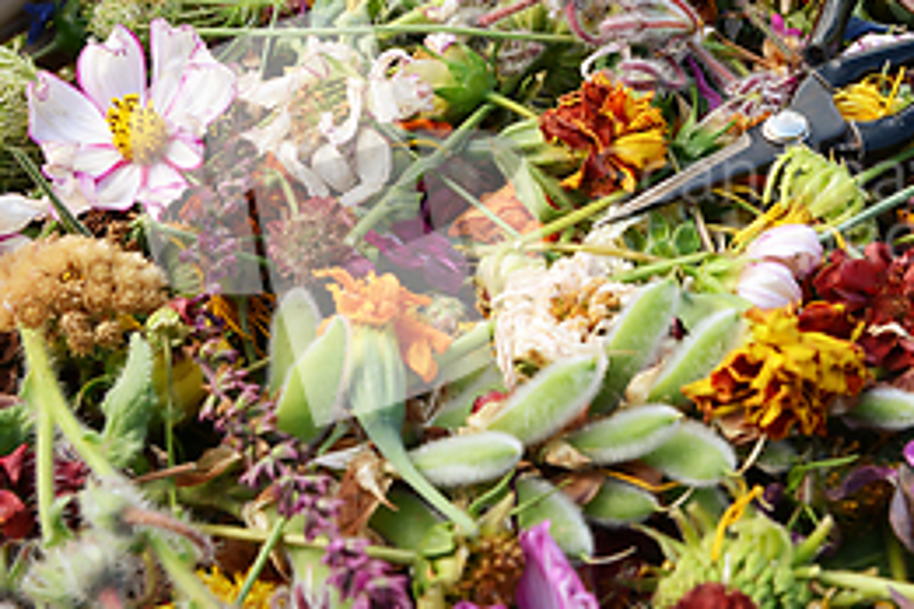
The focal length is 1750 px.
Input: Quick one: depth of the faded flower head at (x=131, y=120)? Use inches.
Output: 17.2 inches
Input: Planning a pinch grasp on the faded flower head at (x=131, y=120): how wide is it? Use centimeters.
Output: 5.0 centimeters
